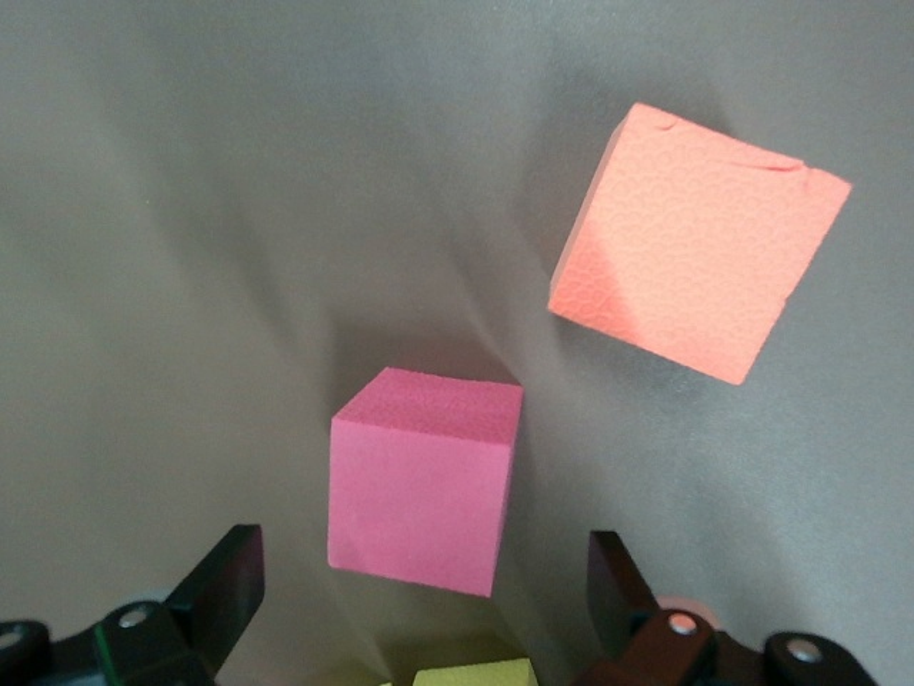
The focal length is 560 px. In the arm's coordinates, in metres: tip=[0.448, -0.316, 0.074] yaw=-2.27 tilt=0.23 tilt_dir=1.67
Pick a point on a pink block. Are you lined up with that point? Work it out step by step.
Pink block: pixel (423, 442)
Spot straight below the gripper: (441, 516)
Gap right in the image ≈ -0.005 m
Gap up in the image ≈ 0.027 m
Image right, in the arm's axes = (cos(yaw), sin(yaw)) = (cos(-2.27), sin(-2.27)) = (-0.644, -0.765)
Image up, in the arm's axes = (-sin(yaw), cos(yaw)) = (0.765, -0.644)
Move = gap right · image right + gap up · image up = -0.005 · (-0.644, -0.765) + 0.027 · (0.765, -0.644) = (0.024, -0.014) m
New position = tip + move = (0.448, -0.316) + (0.024, -0.014) = (0.472, -0.330) m
Distance to move = √(0.024² + (-0.014)²) = 0.028 m
Lined up (within 0.02 m)? 0.028 ≥ 0.02, so no
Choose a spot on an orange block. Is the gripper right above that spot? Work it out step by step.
Orange block: pixel (700, 229)
Spot straight below the gripper: (441, 516)
Gap right in the image ≈ 0.074 m
Gap up in the image ≈ 0.094 m
Image right, in the arm's axes = (cos(yaw), sin(yaw)) = (cos(-2.27), sin(-2.27)) = (-0.644, -0.765)
Image up, in the arm's axes = (-sin(yaw), cos(yaw)) = (0.765, -0.644)
Move = gap right · image right + gap up · image up = 0.074 · (-0.644, -0.765) + 0.094 · (0.765, -0.644) = (0.024, -0.117) m
New position = tip + move = (0.448, -0.316) + (0.024, -0.117) = (0.472, -0.433) m
Distance to move = √(0.024² + (-0.117)²) = 0.119 m
Lined up (within 0.02 m)? 0.119 ≥ 0.02, so no
